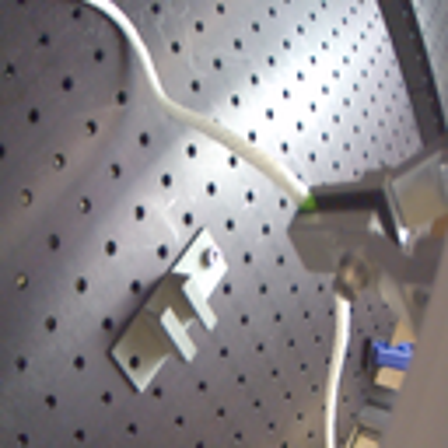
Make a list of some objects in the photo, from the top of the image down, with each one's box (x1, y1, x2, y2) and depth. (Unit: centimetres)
- metal bracket: [112, 231, 228, 392], 22.2 cm
- blue plastic clip: [371, 340, 413, 371], 36.8 cm

